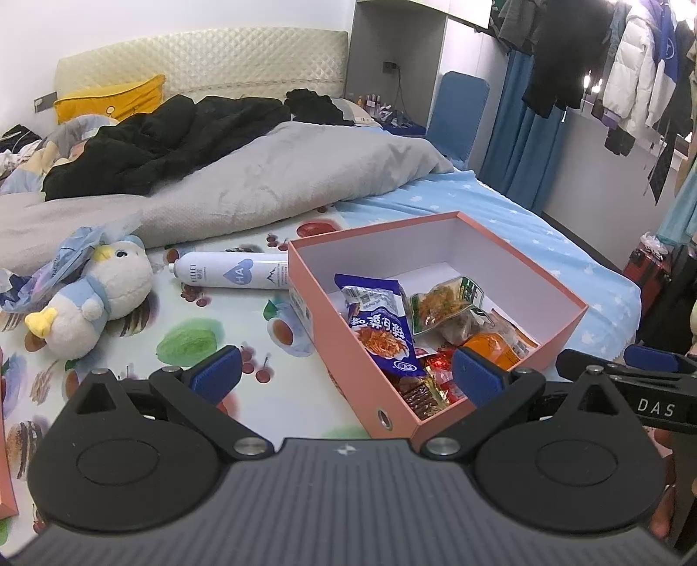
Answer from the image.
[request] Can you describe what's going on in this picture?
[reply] A gripper faces an open pink box of packaged snacks on a patterned surface, with a plush duck, a white cylindrical container, rumpled bedding and hanging clothes around it.
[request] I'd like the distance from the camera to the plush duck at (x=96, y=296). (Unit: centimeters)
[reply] 35.3 centimetres
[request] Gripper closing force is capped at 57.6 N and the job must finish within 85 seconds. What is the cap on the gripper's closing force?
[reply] 57.6 N
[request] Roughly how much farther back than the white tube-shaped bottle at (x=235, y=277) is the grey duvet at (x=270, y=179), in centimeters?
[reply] 19.7 centimetres
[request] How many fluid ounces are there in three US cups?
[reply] Three US cups hold 24 US fluid ounces.
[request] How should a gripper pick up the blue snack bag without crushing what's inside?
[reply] Pinch its top edge gently
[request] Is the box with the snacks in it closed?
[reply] No, it is open at the top.
